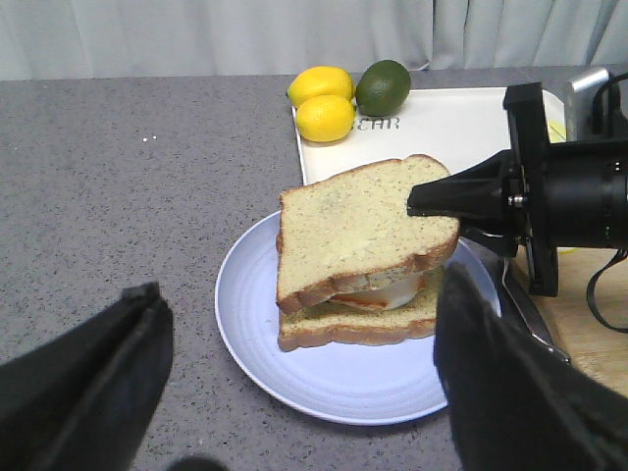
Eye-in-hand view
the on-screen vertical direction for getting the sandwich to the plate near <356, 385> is down
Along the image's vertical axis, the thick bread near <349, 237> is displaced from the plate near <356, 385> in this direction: up.
